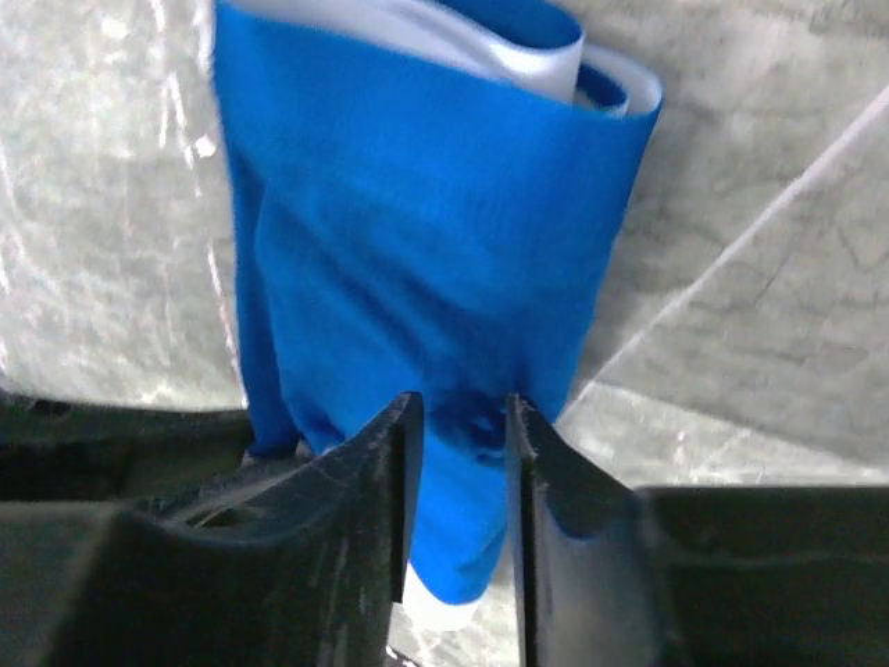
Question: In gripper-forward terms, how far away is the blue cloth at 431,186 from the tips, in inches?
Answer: 0.7

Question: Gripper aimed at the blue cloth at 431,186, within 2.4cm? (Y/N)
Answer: N.

